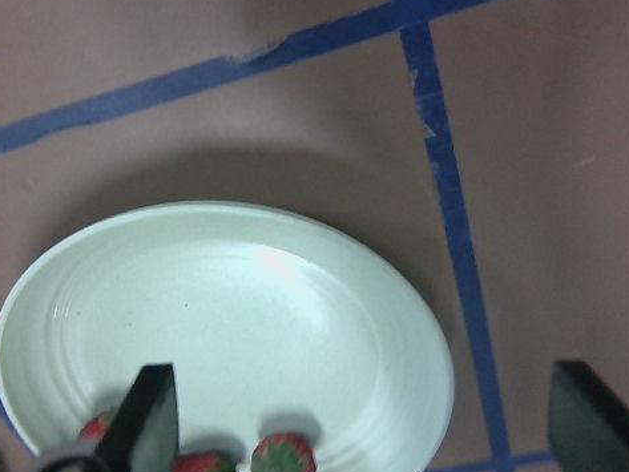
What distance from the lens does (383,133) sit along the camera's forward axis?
0.742 ft

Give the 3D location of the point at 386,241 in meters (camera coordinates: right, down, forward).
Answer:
(0.029, 0.002, 0.251)

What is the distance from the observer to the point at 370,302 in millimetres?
251

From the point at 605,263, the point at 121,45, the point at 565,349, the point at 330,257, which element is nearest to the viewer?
the point at 121,45

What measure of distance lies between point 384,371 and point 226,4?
0.540 feet

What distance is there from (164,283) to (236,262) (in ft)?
0.108

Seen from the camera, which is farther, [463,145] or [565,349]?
[565,349]

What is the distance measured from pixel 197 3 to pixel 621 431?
171mm

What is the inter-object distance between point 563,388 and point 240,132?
0.463ft

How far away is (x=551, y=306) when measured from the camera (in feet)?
0.880

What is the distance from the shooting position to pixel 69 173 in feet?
0.778

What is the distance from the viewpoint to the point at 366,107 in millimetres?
221

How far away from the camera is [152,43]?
0.210 meters

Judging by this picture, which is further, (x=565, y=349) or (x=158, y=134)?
(x=565, y=349)

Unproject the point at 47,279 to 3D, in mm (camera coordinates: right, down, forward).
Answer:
(-102, 17, 238)

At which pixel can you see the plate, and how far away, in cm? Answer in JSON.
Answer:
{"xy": [281, 302], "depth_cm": 25.9}

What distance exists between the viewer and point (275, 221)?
0.716 feet

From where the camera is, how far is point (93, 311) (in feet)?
0.859
